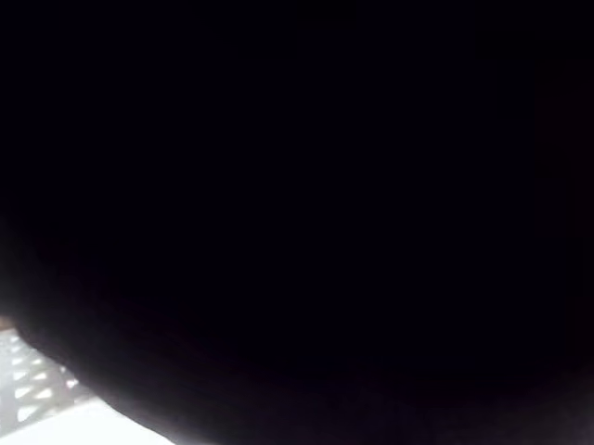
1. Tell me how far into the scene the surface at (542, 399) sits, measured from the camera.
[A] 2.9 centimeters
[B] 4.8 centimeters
[B] 4.8 centimeters
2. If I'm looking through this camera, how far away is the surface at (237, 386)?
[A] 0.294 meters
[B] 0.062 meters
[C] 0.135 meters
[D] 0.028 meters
[B] 0.062 meters
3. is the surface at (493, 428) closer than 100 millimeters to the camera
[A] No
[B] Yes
[B] Yes
